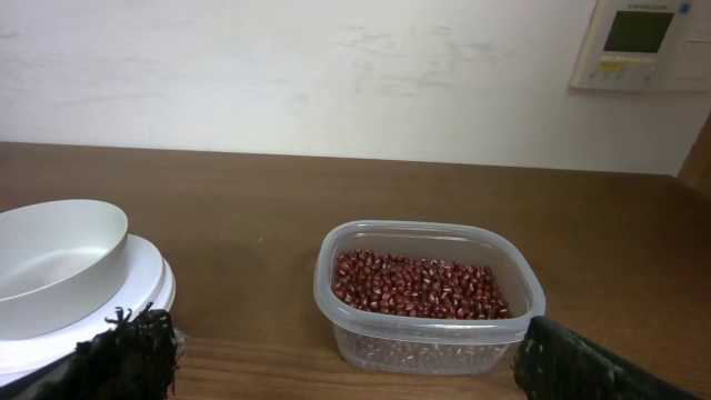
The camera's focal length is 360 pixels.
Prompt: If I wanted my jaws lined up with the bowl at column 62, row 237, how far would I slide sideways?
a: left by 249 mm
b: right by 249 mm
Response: a

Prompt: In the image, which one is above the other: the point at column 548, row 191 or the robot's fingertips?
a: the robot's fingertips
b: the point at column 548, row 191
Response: b

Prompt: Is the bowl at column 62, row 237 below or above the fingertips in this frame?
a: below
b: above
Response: b

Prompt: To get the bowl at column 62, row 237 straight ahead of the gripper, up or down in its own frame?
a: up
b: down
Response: b

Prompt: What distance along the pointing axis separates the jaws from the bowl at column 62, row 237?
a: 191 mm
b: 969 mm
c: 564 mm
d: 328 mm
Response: a

